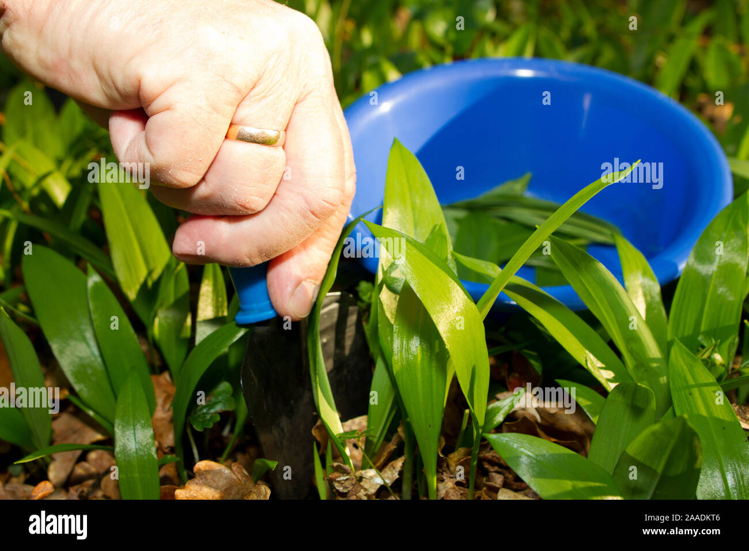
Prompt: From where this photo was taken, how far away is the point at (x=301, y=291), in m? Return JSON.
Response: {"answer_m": 0.333}

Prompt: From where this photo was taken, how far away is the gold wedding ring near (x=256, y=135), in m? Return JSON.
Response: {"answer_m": 0.290}

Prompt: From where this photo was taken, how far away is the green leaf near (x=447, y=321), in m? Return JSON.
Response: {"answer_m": 0.309}

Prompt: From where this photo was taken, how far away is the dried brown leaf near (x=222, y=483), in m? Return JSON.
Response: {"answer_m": 0.341}

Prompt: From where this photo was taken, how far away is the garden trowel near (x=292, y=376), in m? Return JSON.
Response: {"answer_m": 0.357}

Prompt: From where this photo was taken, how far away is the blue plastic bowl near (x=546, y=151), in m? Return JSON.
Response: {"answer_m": 0.530}

